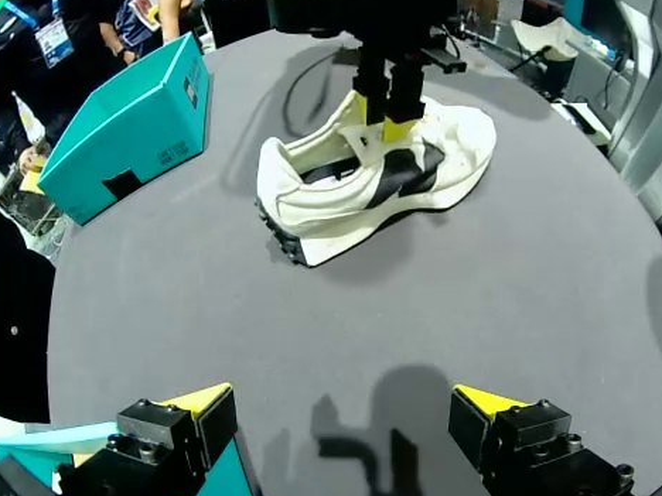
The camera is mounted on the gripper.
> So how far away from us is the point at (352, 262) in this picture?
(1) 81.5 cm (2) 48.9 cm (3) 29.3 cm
3
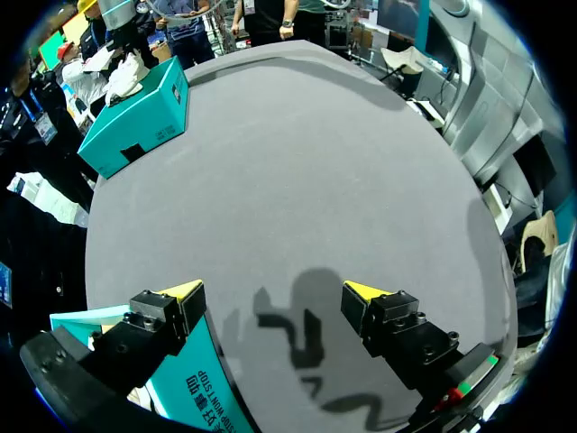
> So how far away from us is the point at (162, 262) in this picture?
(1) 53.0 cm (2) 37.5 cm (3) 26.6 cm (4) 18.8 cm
3
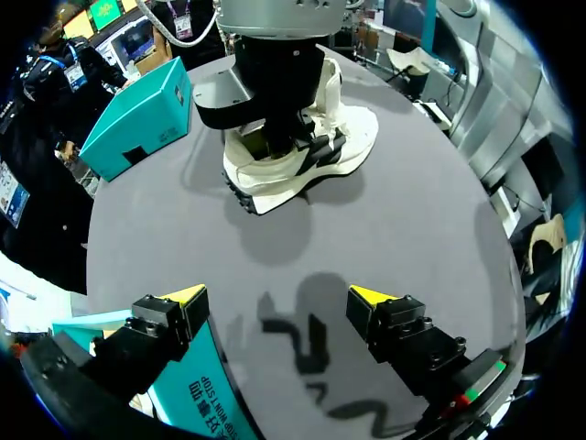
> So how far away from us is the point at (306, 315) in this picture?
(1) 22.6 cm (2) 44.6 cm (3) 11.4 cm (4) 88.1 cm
1
